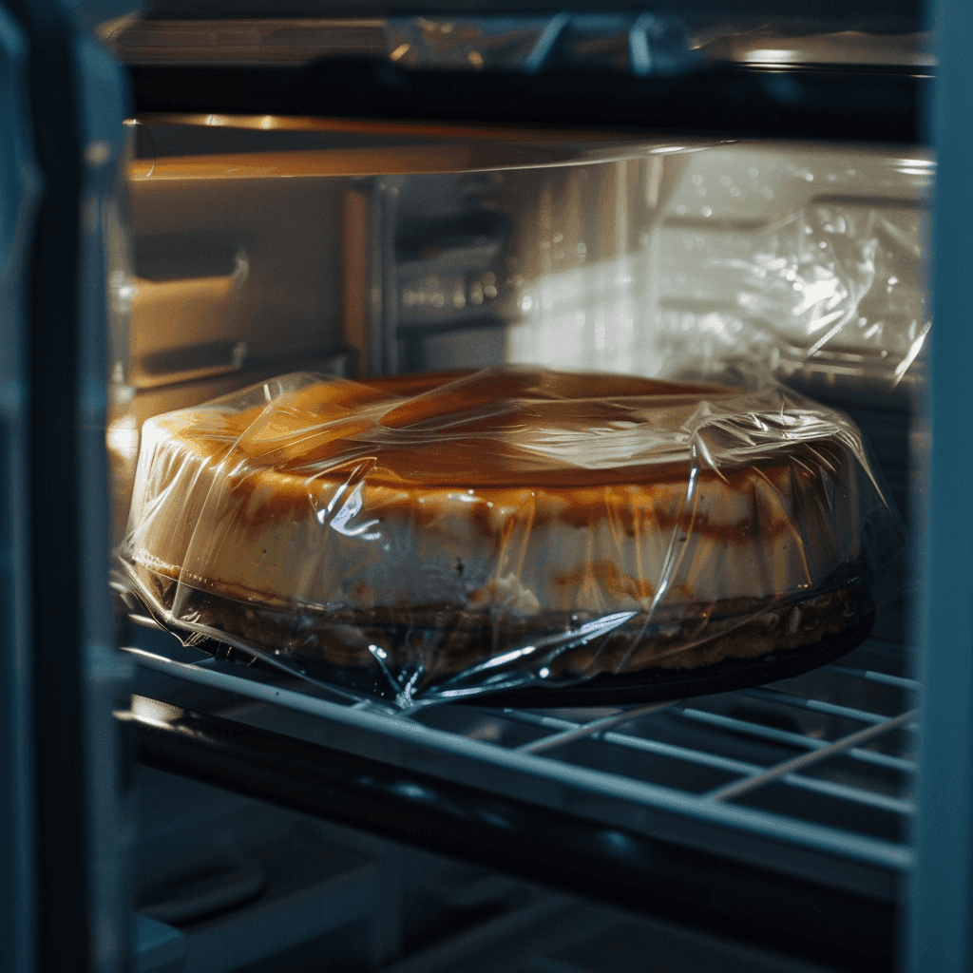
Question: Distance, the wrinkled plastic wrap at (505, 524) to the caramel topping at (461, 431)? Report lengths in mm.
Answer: 82 millimeters

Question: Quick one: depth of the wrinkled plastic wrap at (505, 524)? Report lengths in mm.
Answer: 591 millimeters

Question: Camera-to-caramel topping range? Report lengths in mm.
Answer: 666 millimeters

